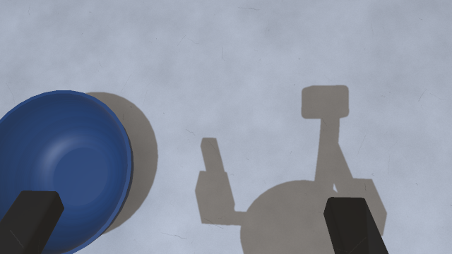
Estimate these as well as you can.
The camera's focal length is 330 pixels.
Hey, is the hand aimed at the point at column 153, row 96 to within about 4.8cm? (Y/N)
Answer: N
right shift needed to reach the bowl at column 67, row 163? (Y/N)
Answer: N
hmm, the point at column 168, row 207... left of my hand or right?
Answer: Left
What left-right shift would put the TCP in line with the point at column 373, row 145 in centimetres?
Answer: 13.7cm right
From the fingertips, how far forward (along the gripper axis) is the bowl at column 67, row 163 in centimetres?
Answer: Approximately 15.6cm
